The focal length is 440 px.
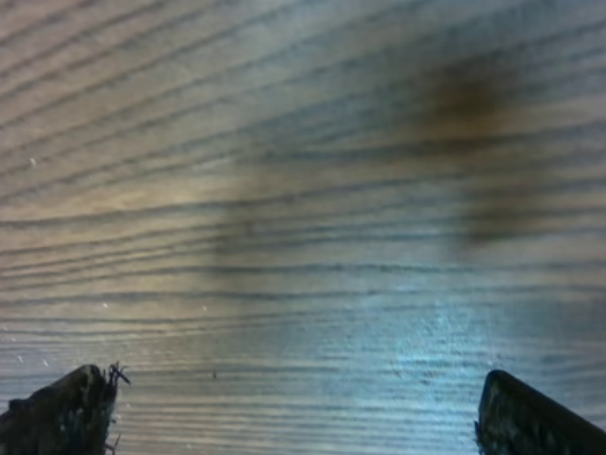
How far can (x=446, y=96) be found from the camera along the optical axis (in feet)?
0.361

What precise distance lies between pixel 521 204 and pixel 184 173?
9.7 cm

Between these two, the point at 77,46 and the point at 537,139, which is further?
the point at 77,46

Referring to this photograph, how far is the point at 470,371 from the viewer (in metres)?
0.135

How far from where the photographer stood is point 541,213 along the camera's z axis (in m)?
0.114

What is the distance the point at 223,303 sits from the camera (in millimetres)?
149

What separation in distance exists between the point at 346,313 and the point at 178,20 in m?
0.098

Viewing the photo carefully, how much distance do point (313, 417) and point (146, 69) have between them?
128 mm

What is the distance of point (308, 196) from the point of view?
12.8cm

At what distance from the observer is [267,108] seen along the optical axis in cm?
12.2

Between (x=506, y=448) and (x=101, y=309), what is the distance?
14.1 cm

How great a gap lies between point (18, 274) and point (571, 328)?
0.630ft

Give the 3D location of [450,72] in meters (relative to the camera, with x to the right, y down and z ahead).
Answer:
(0.036, -0.038, 0.108)

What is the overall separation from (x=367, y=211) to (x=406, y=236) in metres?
0.013

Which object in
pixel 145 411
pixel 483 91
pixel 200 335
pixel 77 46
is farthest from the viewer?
pixel 145 411

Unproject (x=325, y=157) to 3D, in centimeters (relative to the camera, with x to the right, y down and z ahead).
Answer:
(0.6, -2.0, 12.3)

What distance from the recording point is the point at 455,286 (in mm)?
127

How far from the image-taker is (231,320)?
0.151 metres

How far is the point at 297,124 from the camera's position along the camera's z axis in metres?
0.122

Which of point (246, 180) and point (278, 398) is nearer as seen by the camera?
point (246, 180)

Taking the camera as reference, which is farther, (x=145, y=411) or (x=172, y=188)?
(x=145, y=411)

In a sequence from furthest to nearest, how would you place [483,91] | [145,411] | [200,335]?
[145,411], [200,335], [483,91]

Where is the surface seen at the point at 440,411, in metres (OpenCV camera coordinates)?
(0.045, 0.060, 0.143)
